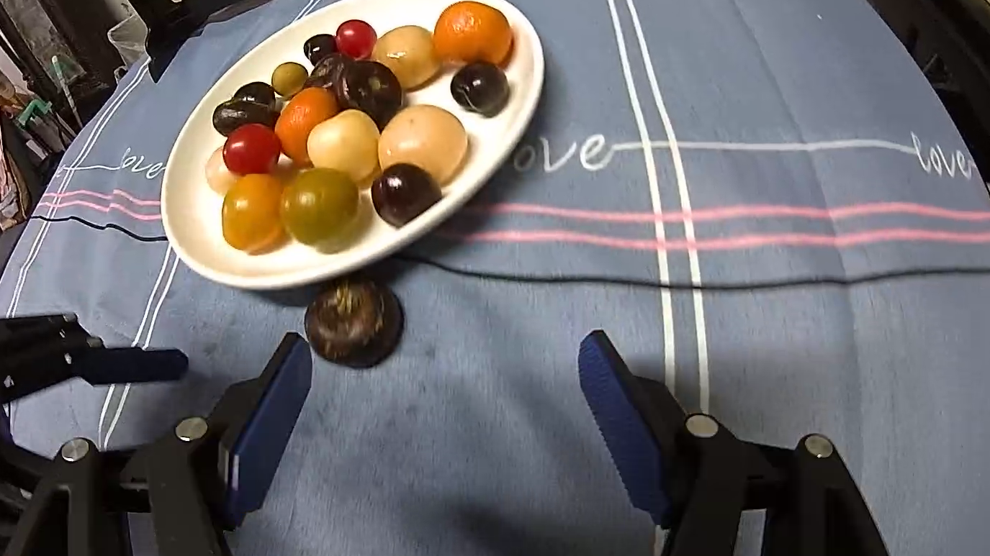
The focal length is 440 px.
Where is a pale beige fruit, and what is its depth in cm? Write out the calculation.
Location: (423, 135)
Opposite edges: (382, 131), (465, 152)
Span in the image = √((465 - 382)² + (152 - 131)²) = 86 px
Actual span ≈ 4.2 cm
Distance = focal length · actual span / span in the image = 440 · 4.2 / 86 = 21.5 cm
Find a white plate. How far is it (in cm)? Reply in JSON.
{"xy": [191, 206], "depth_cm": 25.3}
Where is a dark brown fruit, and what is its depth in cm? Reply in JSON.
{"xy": [355, 317], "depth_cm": 17.9}
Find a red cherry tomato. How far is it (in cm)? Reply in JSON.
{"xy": [251, 148], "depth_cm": 22.4}
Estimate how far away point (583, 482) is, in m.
0.13
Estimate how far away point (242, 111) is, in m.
0.25
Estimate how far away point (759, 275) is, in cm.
14.6
